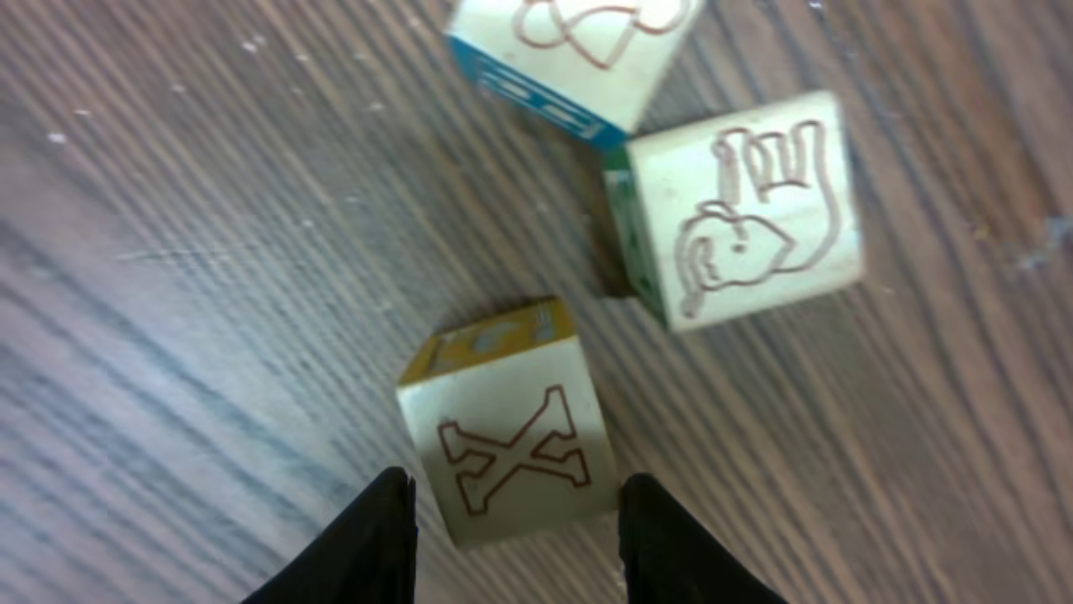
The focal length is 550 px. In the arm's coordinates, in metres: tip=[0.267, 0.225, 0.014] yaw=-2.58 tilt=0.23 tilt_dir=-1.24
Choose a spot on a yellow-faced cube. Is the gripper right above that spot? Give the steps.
Yellow-faced cube: pixel (497, 393)
Where the gripper would land: (530, 499)
Gap right in the image ≈ -0.006 m
Gap up in the image ≈ 0.020 m
Image right, in the arm's axes = (cos(yaw), sin(yaw)) = (cos(-2.58), sin(-2.58)) = (-0.846, -0.533)
Image up, in the arm's axes = (-sin(yaw), cos(yaw)) = (0.533, -0.846)
Move = gap right * image right + gap up * image up = -0.006 * (-0.846, -0.533) + 0.020 * (0.533, -0.846) = (0.016, -0.014) m
Target = tip + move = (0.267, 0.225) + (0.016, -0.014) = (0.283, 0.211) m
Length of the move = sqrt(0.016^2 + (-0.014)^2) = 0.021 m
Lined up (within 0.02 m)? 0.021 >= 0.02, so no
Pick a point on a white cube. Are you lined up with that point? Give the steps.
White cube: pixel (728, 187)
Where the gripper would land: (530, 499)
Gap right in the image ≈ 0.028 m
Gap up in the image ≈ 0.053 m
Image right, in the arm's axes = (cos(yaw), sin(yaw)) = (cos(-2.58), sin(-2.58)) = (-0.846, -0.533)
Image up, in the arm's axes = (-sin(yaw), cos(yaw)) = (0.533, -0.846)
Move = gap right * image right + gap up * image up = 0.028 * (-0.846, -0.533) + 0.053 * (0.533, -0.846) = (0.005, -0.060) m
Target = tip + move = (0.267, 0.225) + (0.005, -0.060) = (0.272, 0.165) m
Length of the move = sqrt(0.005^2 + (-0.060)^2) = 0.060 m
Lined up (within 0.02 m)? 0.060 >= 0.02, so no
